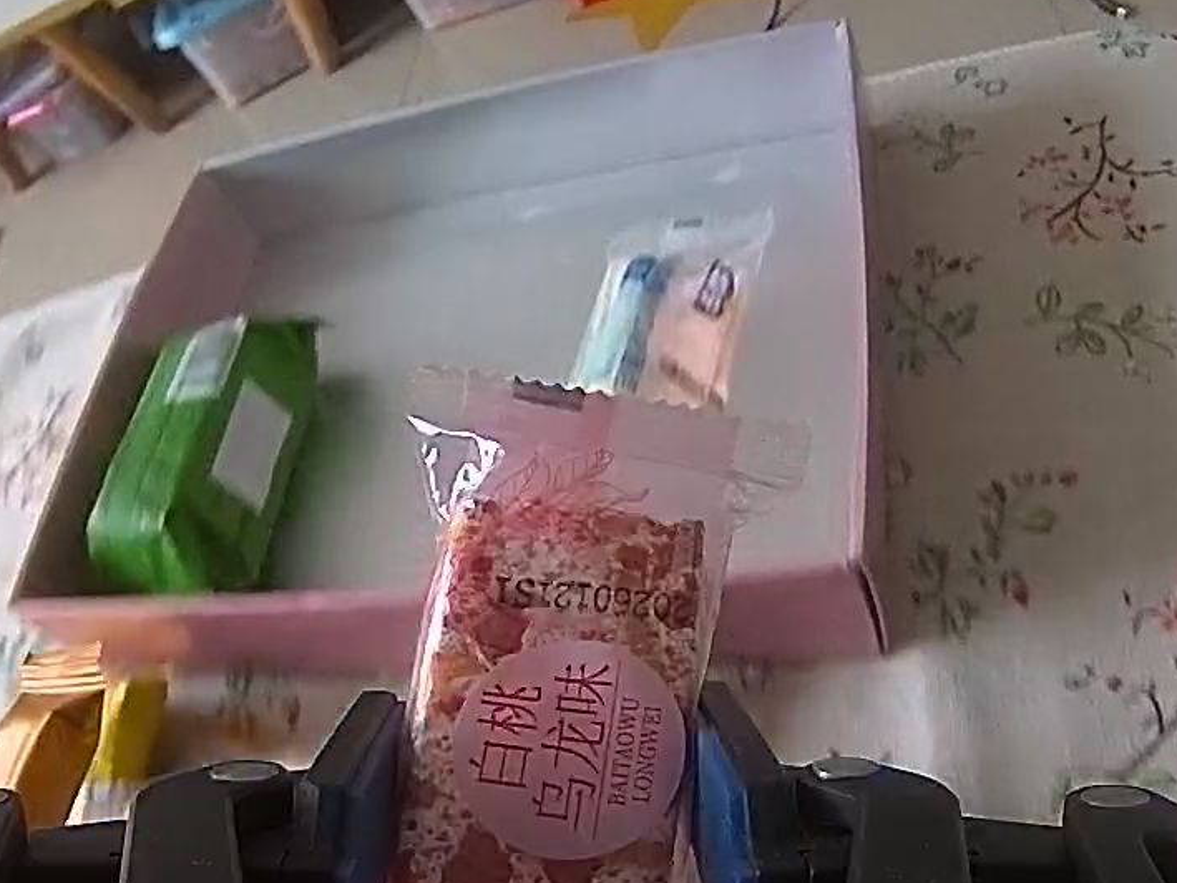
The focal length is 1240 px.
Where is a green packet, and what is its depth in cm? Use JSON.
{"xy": [206, 452], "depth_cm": 36.1}
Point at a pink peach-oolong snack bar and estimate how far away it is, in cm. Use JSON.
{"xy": [565, 699], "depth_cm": 12.4}
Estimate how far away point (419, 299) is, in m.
0.431
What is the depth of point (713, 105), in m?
0.400
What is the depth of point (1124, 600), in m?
0.269
